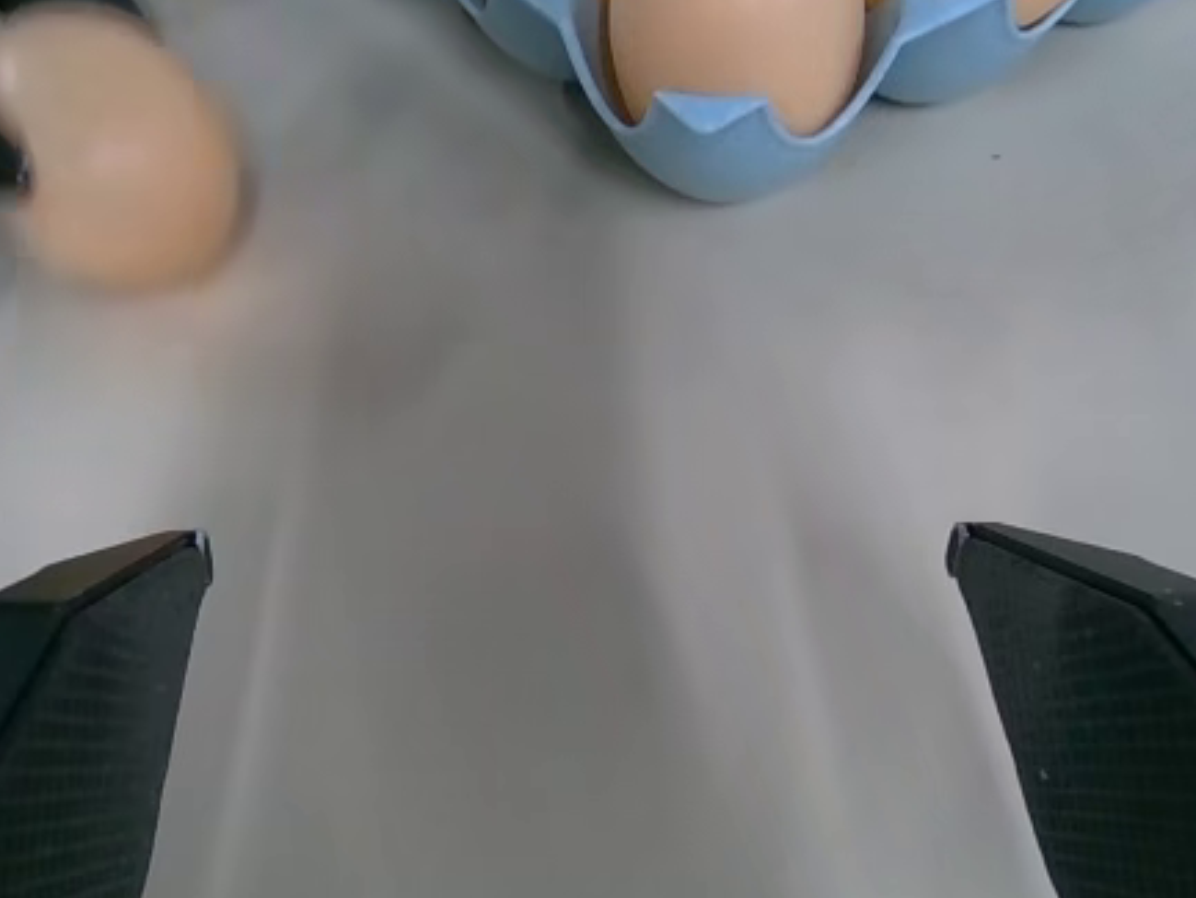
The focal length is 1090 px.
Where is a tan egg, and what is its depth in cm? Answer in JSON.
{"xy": [133, 208], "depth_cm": 17.6}
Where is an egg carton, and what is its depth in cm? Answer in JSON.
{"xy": [943, 37], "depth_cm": 16.9}
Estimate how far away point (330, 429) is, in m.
0.17
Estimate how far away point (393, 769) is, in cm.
13.3
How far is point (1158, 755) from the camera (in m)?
0.07
